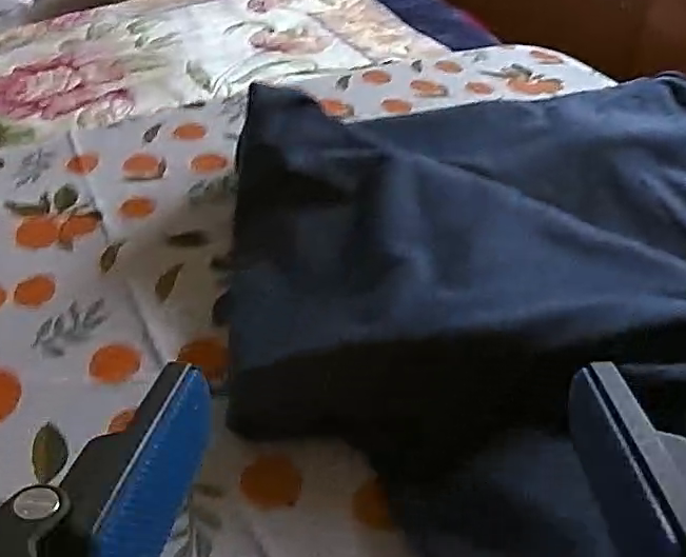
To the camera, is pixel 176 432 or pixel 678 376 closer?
pixel 176 432

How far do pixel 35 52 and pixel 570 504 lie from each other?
3.726ft

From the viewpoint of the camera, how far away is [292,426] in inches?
8.50

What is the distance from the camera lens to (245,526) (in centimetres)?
19.2

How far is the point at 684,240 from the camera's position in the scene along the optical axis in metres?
0.268

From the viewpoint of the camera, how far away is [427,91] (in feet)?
1.373

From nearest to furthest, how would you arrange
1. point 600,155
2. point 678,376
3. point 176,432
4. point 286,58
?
1. point 176,432
2. point 678,376
3. point 600,155
4. point 286,58

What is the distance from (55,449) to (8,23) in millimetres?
1905

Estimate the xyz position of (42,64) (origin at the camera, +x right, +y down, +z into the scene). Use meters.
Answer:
(-0.507, -0.344, 0.968)

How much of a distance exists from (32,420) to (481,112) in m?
0.276

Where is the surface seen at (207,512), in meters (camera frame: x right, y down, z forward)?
(-0.044, 0.074, 0.196)

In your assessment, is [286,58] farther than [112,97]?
Yes

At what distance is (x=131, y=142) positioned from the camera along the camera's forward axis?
0.359 metres

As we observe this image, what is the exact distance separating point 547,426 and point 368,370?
59mm

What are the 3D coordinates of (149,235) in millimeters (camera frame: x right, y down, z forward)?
(-91, -19, 296)

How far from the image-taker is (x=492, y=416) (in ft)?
0.652

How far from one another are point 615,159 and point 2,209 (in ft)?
1.048

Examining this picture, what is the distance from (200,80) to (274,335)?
0.773 meters

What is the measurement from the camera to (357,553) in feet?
0.613

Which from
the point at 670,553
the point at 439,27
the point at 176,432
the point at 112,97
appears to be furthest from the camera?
the point at 439,27

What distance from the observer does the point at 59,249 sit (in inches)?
11.30

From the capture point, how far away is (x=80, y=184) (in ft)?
1.069

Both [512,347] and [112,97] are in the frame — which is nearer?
[512,347]
